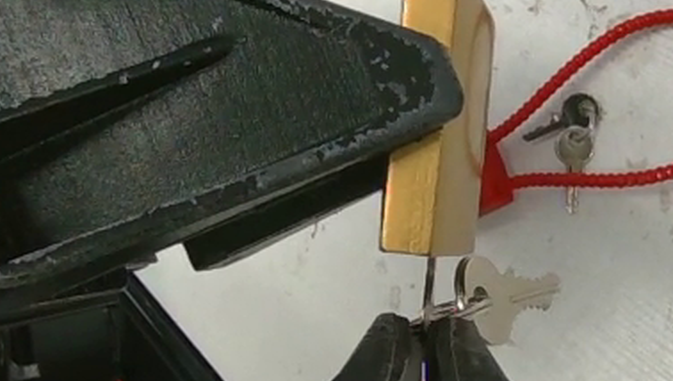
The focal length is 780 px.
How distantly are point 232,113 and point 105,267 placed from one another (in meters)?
0.03

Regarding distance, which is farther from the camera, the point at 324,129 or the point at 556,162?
the point at 556,162

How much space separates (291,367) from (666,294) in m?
0.20

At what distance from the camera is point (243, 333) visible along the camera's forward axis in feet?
1.41

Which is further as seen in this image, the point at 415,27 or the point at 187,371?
the point at 187,371

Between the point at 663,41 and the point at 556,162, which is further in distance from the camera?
the point at 556,162

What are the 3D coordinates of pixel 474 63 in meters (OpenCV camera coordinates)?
(0.024, -0.021, 0.130)

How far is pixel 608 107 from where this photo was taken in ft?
0.94

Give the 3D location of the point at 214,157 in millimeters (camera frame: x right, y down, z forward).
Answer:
(-18, -5, 121)

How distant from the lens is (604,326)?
0.920ft

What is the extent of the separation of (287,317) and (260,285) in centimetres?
2.8

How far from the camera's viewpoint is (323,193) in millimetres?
142

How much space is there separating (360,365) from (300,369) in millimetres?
293

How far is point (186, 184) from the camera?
0.399ft

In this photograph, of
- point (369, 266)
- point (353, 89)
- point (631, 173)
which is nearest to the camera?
point (353, 89)

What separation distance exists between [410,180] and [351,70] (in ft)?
0.06

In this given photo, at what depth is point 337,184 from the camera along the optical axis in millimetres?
138

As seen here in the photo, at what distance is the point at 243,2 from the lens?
0.12 meters

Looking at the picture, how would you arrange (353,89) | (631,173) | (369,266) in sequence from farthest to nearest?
(369,266)
(631,173)
(353,89)

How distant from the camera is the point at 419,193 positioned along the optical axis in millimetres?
123

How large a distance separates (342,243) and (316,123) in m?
0.27

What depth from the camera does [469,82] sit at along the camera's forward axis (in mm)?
129

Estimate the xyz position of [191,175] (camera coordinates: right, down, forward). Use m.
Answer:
(-0.021, -0.002, 0.122)
